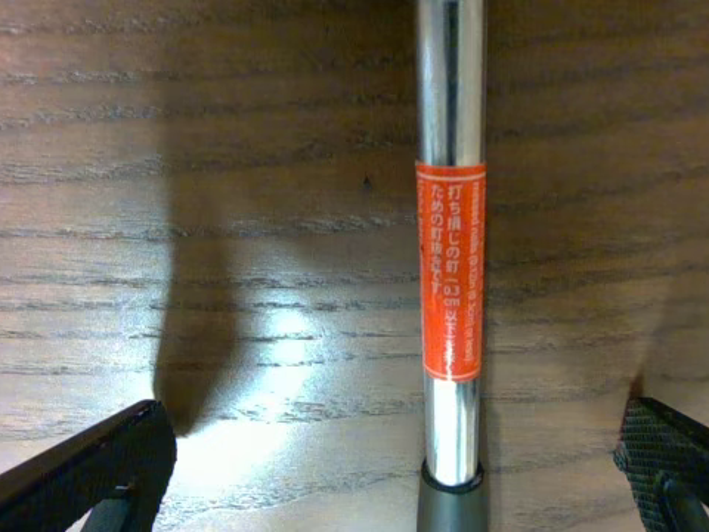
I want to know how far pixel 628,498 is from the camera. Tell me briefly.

101 millimetres, roughly.

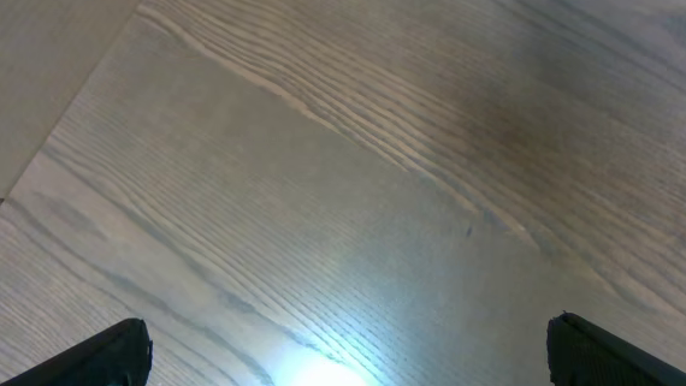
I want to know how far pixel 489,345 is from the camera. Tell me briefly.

336 millimetres, roughly.

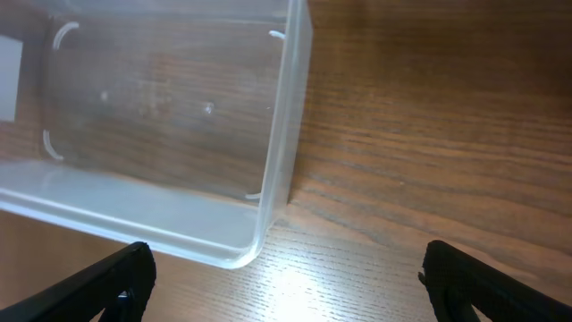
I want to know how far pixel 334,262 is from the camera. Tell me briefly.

239 millimetres, roughly.

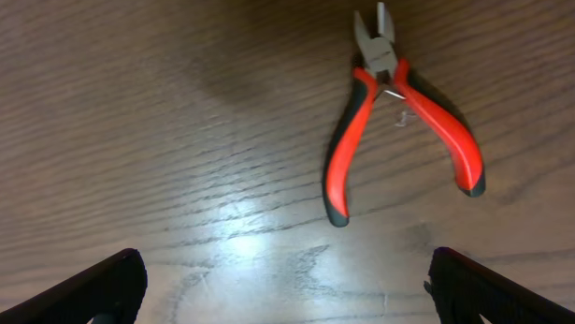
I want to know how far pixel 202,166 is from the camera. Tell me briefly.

167 millimetres, roughly.

